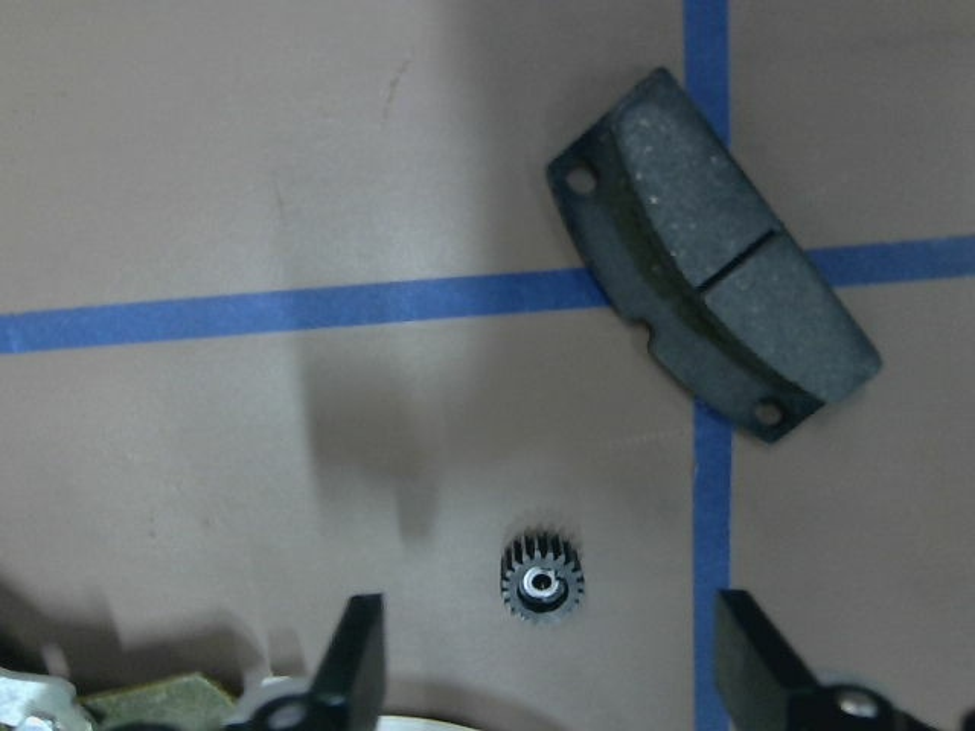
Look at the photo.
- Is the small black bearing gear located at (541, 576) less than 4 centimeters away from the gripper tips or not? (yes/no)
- yes
